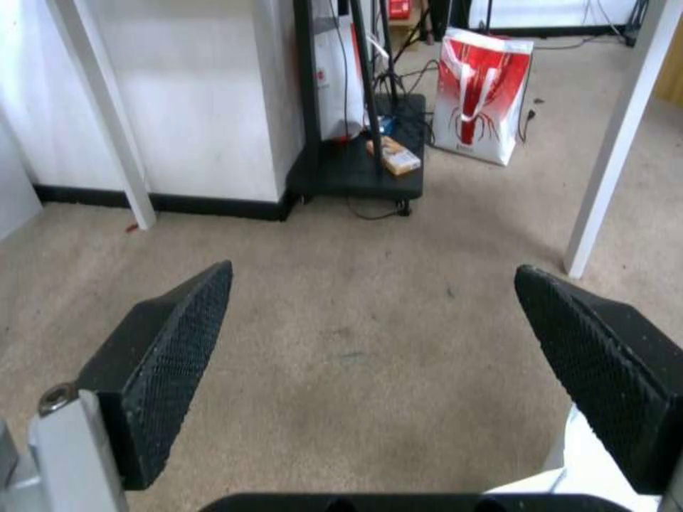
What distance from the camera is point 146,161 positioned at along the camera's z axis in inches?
40.91

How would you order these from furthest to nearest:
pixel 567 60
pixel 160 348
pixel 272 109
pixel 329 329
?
pixel 567 60 > pixel 272 109 > pixel 329 329 > pixel 160 348

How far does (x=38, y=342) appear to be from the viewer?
78.1 centimetres

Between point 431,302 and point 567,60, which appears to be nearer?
point 431,302

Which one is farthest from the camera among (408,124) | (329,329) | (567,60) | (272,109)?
(567,60)

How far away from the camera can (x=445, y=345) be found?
0.713 meters

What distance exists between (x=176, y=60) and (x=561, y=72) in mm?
1952

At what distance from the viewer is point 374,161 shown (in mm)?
1037

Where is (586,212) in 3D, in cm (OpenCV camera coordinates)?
(54.5, -7.6, 75.7)

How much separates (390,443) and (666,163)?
4.149 ft

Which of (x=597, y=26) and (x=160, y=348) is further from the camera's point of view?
(x=597, y=26)

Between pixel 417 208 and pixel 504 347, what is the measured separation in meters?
0.442

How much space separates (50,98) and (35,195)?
295mm

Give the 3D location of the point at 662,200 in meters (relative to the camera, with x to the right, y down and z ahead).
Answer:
(0.955, -0.131, 1.011)

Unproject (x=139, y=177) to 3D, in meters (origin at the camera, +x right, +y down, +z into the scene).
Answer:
(-0.593, -0.180, 1.013)

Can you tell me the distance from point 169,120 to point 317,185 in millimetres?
433

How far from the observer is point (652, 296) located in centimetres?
75.5

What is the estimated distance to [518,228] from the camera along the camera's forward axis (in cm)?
96.0

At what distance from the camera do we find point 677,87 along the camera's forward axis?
1.475 meters

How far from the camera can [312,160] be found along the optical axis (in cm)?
105.0

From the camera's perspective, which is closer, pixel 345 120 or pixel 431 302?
pixel 431 302

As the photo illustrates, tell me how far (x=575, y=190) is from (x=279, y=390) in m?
1.018

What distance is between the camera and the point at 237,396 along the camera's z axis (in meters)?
0.660
